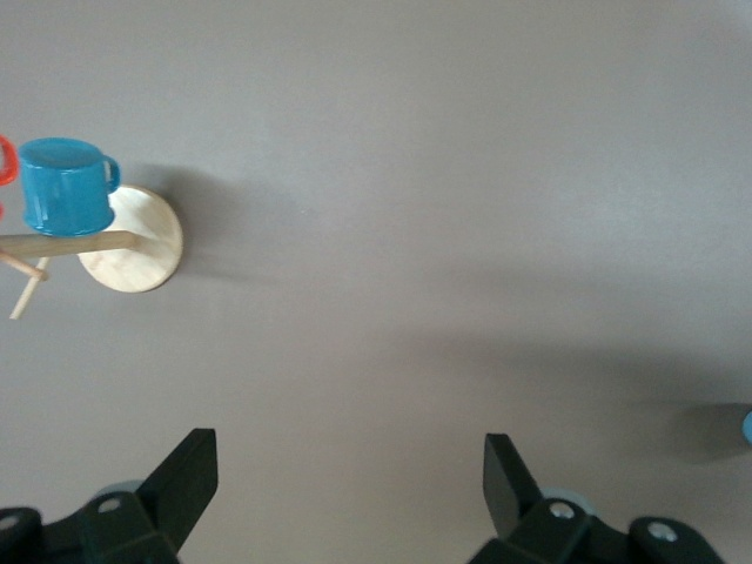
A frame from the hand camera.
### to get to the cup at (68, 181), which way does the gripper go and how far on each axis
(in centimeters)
left 26.6; up 13.5; forward 24.8

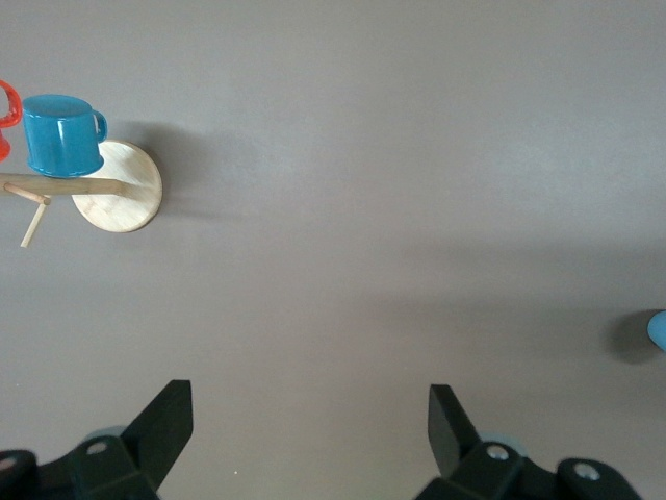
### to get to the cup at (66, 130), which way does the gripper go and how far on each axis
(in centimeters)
left 27.7; up 17.0; forward 27.5

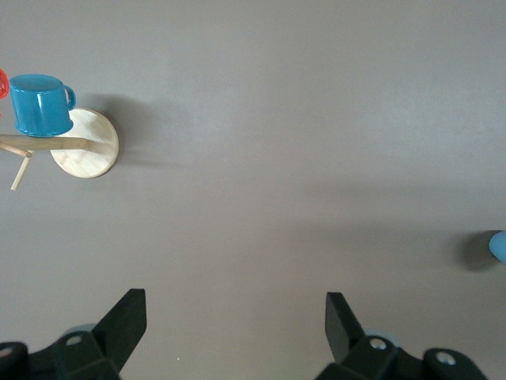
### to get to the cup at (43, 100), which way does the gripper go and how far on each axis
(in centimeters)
left 28.8; up 16.8; forward 27.6

